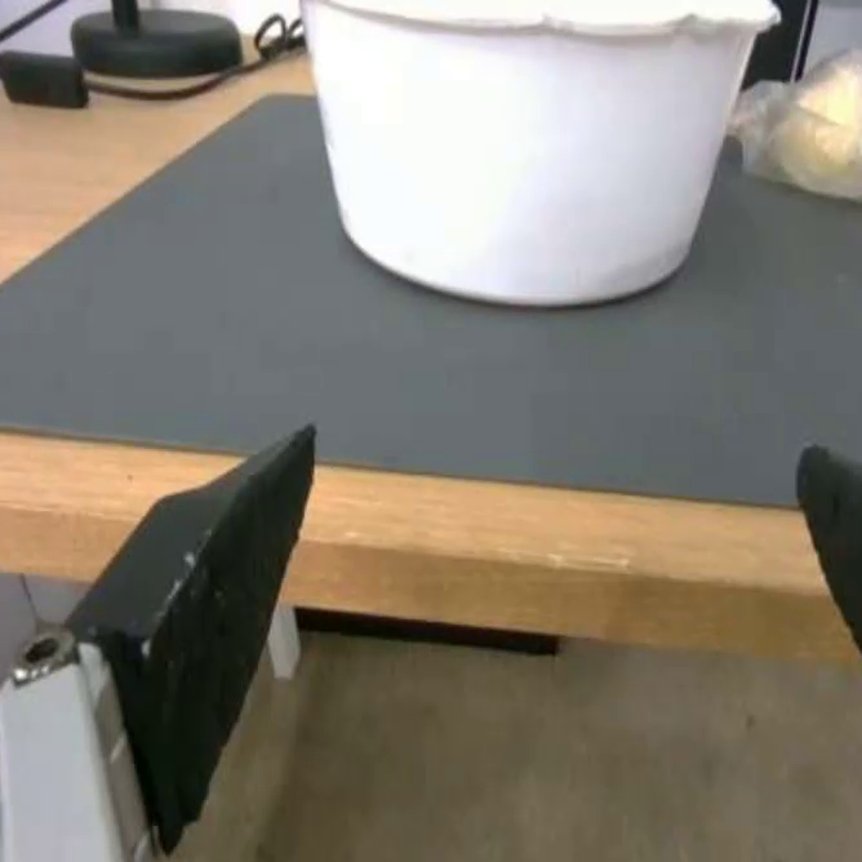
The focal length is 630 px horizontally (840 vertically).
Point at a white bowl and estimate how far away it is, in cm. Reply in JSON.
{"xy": [525, 146], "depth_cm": 22.9}
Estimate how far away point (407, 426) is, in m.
0.209
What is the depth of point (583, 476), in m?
0.199
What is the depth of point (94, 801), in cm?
6.1
